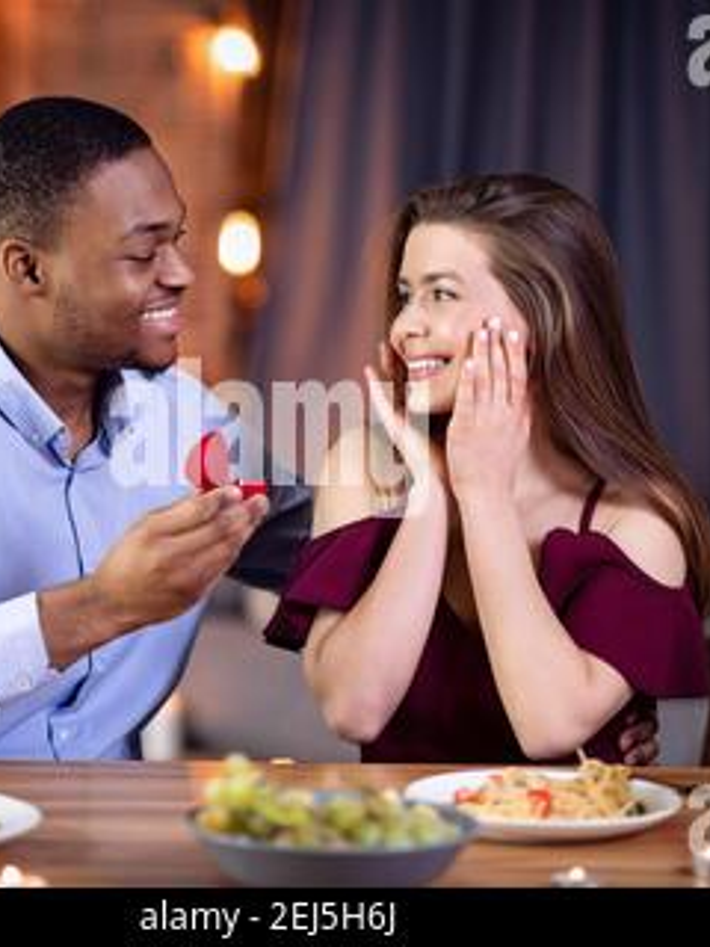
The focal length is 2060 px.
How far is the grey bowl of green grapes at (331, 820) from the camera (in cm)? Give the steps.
Edge pixels: (193, 809), (450, 867)
Real size ≈ 17.7 cm
Apparent size = √((450 - 193)² + (867 - 809)²) = 263 px
Depth = focal length × real size / apparent size = 2060 × 17.7 / 263 = 138.6 cm
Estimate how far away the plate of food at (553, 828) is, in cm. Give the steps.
Edge pixels: (406, 797), (684, 797)
Real size ≈ 21.7 cm
Apparent size = 684 - 406 = 278 px
Depth = focal length × real size / apparent size = 2060 × 21.7 / 278 = 160.8 cm
